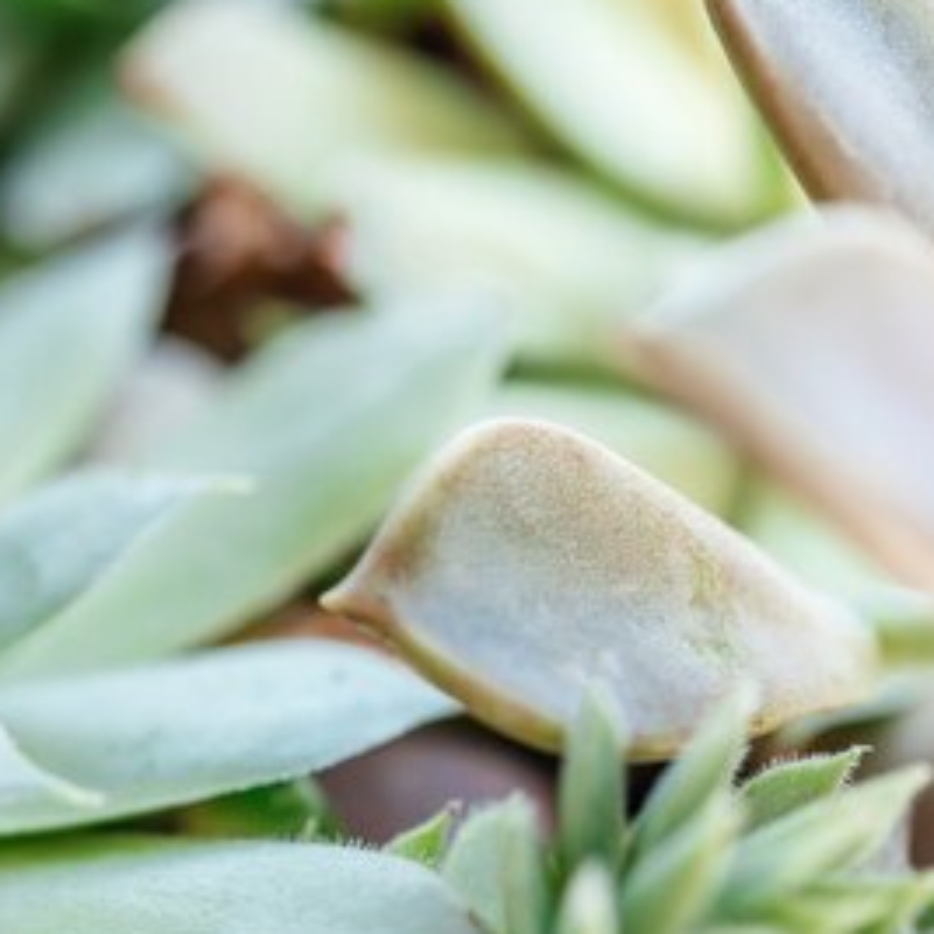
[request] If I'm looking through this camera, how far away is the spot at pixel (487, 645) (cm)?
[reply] 18.0
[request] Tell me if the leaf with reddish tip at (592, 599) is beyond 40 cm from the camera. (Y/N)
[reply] N
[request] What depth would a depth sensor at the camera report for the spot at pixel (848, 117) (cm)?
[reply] 18.7
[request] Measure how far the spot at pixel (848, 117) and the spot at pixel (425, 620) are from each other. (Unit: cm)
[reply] 3.5
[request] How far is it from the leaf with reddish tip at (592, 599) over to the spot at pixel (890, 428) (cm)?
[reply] 2.7
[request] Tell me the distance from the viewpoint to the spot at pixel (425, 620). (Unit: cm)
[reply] 17.9
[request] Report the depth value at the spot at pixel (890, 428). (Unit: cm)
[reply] 16.0
